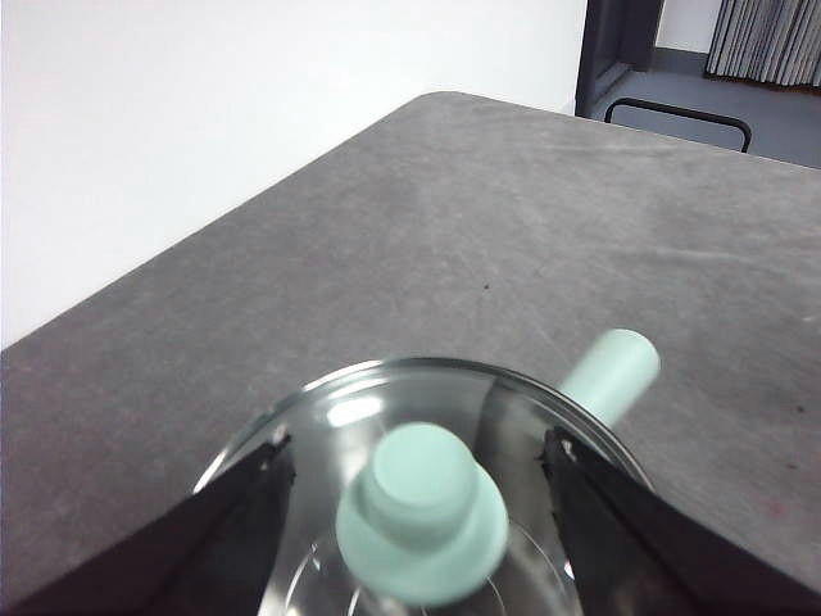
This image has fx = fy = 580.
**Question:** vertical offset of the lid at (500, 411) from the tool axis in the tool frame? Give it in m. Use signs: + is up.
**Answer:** -0.043

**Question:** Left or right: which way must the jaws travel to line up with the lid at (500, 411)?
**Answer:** right

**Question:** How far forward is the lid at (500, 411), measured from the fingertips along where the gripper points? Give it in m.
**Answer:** 0.088

